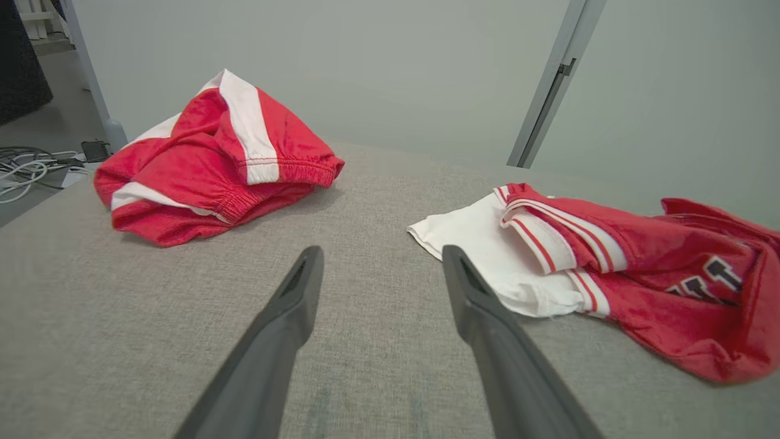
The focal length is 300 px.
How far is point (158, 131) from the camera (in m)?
0.266
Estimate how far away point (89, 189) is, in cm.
26.4
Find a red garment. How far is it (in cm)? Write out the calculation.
Position in the image: (231, 160)
Edges: (138, 234), (294, 115)
Size in pixels = sqrt((294 - 138)^2 + (234 - 115)^2) = 196 px
Real size ≈ 15.2 cm
Distance = focal length * real size / size in pixels = 300 * 15.2 / 196 = 23.3 cm
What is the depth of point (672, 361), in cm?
18.2
